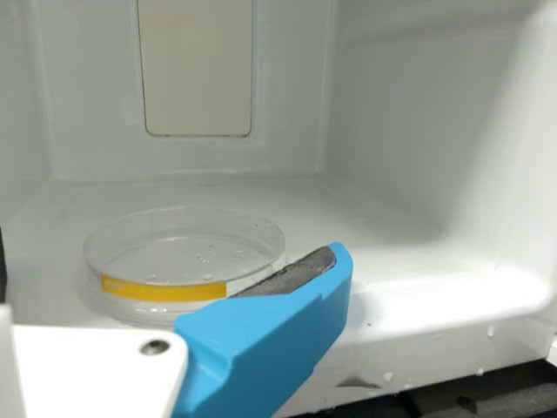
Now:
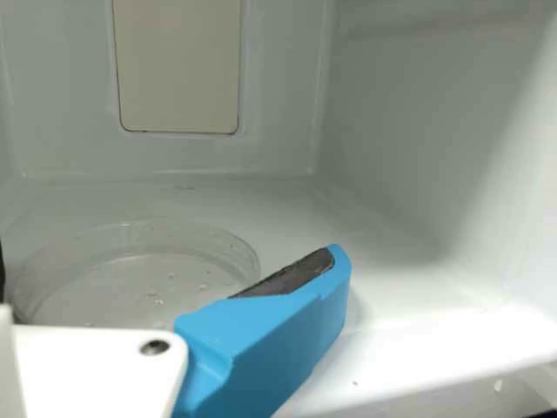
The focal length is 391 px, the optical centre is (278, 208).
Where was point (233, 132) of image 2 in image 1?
[246, 134]
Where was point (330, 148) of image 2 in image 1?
[336, 148]
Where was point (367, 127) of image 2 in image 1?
[370, 126]
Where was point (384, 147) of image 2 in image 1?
[385, 143]
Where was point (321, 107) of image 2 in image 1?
[327, 111]
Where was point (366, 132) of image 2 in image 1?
[369, 131]
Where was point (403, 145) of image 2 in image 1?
[403, 139]
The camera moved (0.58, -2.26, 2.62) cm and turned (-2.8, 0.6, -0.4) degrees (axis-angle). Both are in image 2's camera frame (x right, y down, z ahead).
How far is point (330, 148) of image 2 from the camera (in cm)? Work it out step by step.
Same point in image 1: (336, 148)
Lens distortion: small
Without the rotation = (336, 148) rotated by (2.8, -0.6, 0.4) degrees = (333, 129)
Shift in y = 129 - 148 = -19 px
Pixels from centre = 129 - 208 = -79 px
Depth = (focal length * move down - pixels from centre * move ahead) / shift = (391 * (-2.26) - (-79) * 2.62) / (-19) = (-883.66 - (-206.98)) / (-19) = -676.68 / (-19) = 35.6 cm
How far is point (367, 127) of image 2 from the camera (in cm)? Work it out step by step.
Same point in image 1: (370, 126)
Lens distortion: small
Without the rotation = (370, 126) rotated by (2.8, -0.6, 0.4) degrees = (367, 107)
Shift in y = 107 - 127 = -20 px
Pixels from centre = 107 - 208 = -101 px
Depth = (focal length * move down - pixels from centre * move ahead) / shift = (391 * (-2.26) - (-101) * 2.62) / (-20) = (-883.66 - (-264.62)) / (-20) = -619.04 / (-20) = 31.0 cm
